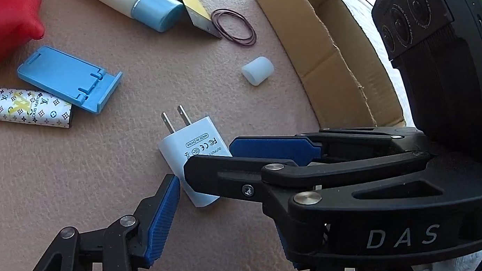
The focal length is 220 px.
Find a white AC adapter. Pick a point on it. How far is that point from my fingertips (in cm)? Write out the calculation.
Where the fingertips would meet: pixel (223, 177), depth ≈ 13.1 cm
White AC adapter: pixel (198, 137), depth ≈ 14.5 cm
Forward = object depth − fingertip depth = 14.5 − 13.1 = 1.4 cm
Right of the fingertips ≈ -1.7 cm
Down from the fingertips ≈ -2.4 cm
Total distance = √(forward² + right² + down²) = √(1.4² + (-1.7)² + (-2.4)²) = 3.3 cm
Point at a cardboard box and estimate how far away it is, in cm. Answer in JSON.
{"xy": [345, 80], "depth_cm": 18.9}
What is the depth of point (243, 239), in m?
0.144
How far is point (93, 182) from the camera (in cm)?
11.3
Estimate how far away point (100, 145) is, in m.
0.124
